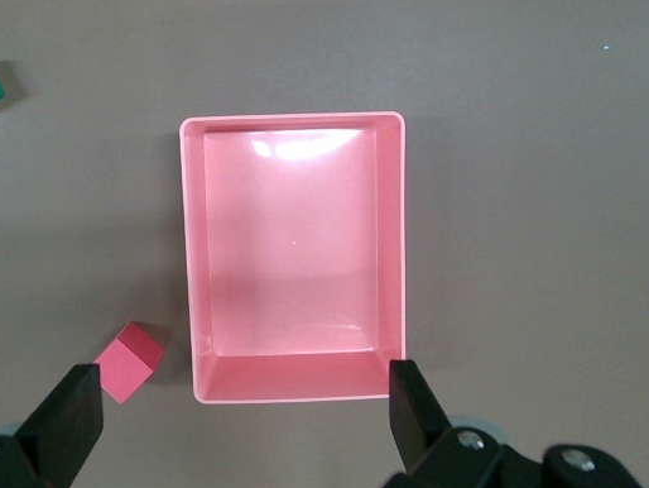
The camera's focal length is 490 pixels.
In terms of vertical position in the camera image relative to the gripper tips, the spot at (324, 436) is further down.
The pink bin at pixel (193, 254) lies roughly 16 inches from the fingertips.
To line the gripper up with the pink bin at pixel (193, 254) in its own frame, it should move 3 inches to the left and 2 inches down.
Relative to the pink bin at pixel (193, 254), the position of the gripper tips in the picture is lower.
